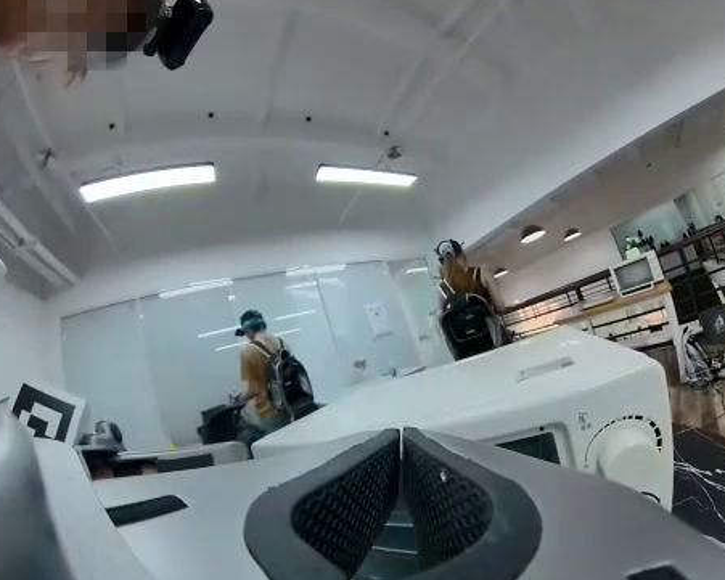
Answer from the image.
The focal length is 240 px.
depth of the oven near <550, 386>
In metres, please. Answer in JSON.
=> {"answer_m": 0.12}
